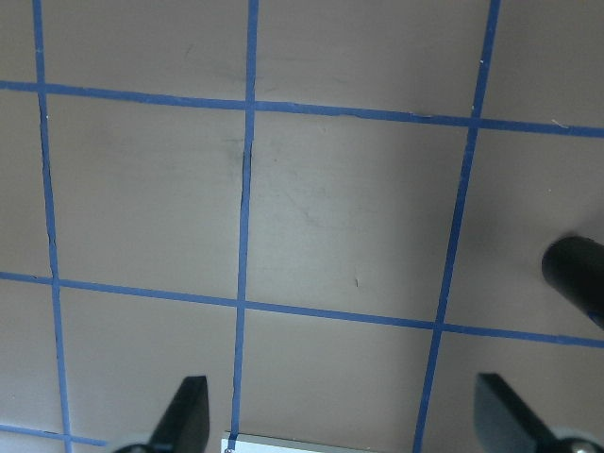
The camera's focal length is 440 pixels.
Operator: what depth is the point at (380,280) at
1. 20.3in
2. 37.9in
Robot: 1
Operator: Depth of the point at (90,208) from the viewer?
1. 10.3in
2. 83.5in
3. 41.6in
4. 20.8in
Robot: 4
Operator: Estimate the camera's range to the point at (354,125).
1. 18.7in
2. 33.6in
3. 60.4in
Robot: 1
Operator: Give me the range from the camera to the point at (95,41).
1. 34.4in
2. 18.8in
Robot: 2
